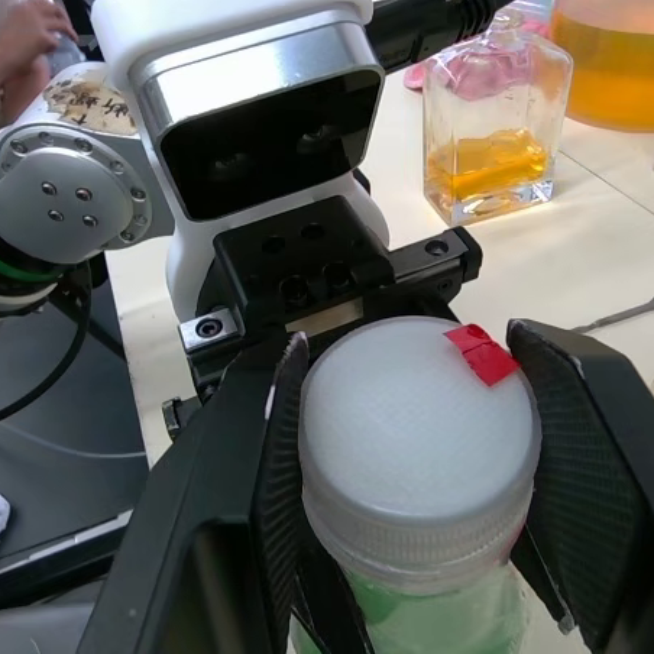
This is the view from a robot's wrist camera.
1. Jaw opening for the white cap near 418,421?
About 3.3 centimetres
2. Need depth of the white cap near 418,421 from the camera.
About 8.2 centimetres
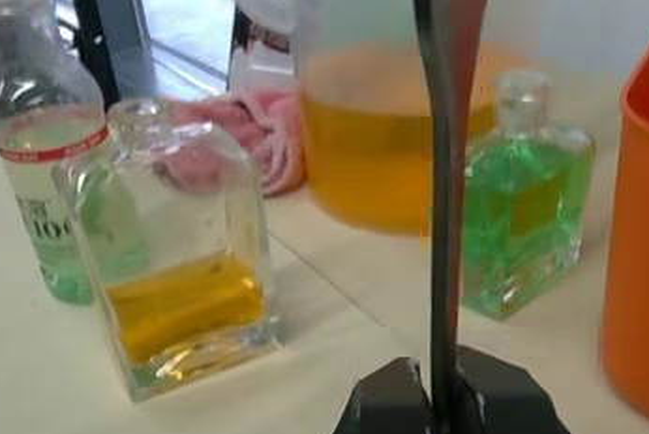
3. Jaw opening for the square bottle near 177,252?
About 8.9 centimetres
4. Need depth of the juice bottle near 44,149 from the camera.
About 40.7 centimetres
